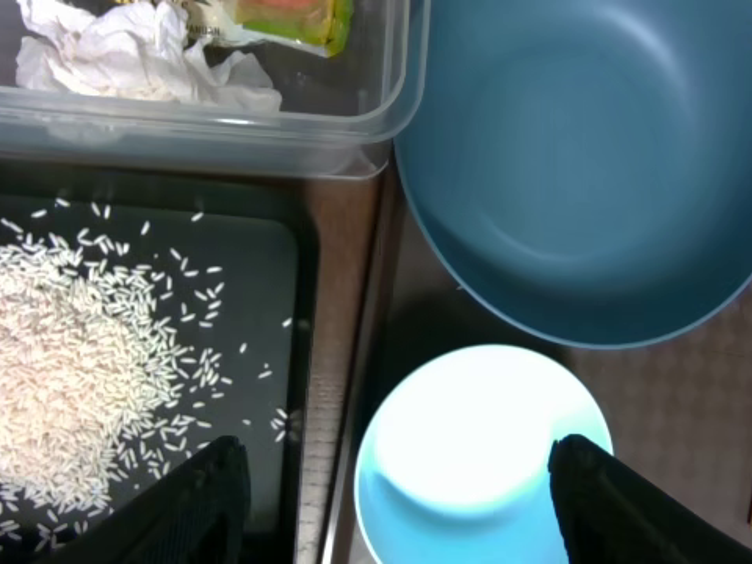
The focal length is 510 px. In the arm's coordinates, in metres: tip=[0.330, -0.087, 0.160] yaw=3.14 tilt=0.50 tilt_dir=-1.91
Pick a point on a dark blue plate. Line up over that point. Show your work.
Dark blue plate: at (600, 140)
Where the gripper would land: (334, 353)
Gap right in the image ≈ 0.145 m
Gap up in the image ≈ 0.118 m
Image right, in the arm's axes = (cos(yaw), sin(yaw)) = (cos(3.14), sin(3.14)) = (-1.000, 0.002)
Image up, in the arm's axes = (-sin(yaw), cos(yaw)) = (-0.002, -1.000)
Move = gap right × image right + gap up × image up = 0.145 × (-1.000, 0.002) + 0.118 × (-0.002, -1.000) = (-0.145, -0.118) m
New position = tip + move = (0.330, -0.087) + (-0.145, -0.118) = (0.185, -0.205) m
Length of the move = √((-0.145)² + (-0.118)²) = 0.187 m
Lined up to begin with (within 0.02 m)? 0.187 ≥ 0.02, so no
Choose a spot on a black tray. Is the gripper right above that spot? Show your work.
Black tray: at (253, 237)
Where the gripper would land: (334, 353)
Gap right in the image ≈ -0.041 m
Gap up in the image ≈ 0.059 m
Image right, in the arm's axes = (cos(yaw), sin(yaw)) = (cos(3.14), sin(3.14)) = (-1.000, 0.002)
Image up, in the arm's axes = (-sin(yaw), cos(yaw)) = (-0.002, -1.000)
Move = gap right × image right + gap up × image up = -0.041 × (-1.000, 0.002) + 0.059 × (-0.002, -1.000) = (0.041, -0.059) m
New position = tip + move = (0.330, -0.087) + (0.041, -0.059) = (0.371, -0.146) m
Length of the move = √(0.041² + (-0.059)²) = 0.072 m
Lined up (within 0.02 m)? 0.072 ≥ 0.02, so no
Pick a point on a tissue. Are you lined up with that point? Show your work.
Tissue: at (116, 55)
Where the gripper would land: (334, 353)
Gap right in the image ≈ -0.093 m
Gap up in the image ≈ 0.128 m
Image right, in the arm's axes = (cos(yaw), sin(yaw)) = (cos(3.14), sin(3.14)) = (-1.000, 0.002)
Image up, in the arm's axes = (-sin(yaw), cos(yaw)) = (-0.002, -1.000)
Move = gap right × image right + gap up × image up = -0.093 × (-1.000, 0.002) + 0.128 × (-0.002, -1.000) = (0.093, -0.128) m
New position = tip + move = (0.330, -0.087) + (0.093, -0.128) = (0.423, -0.215) m
Length of the move = √(0.093² + (-0.128)²) = 0.158 m
Lined up (within 0.02 m)? 0.158 ≥ 0.02, so no
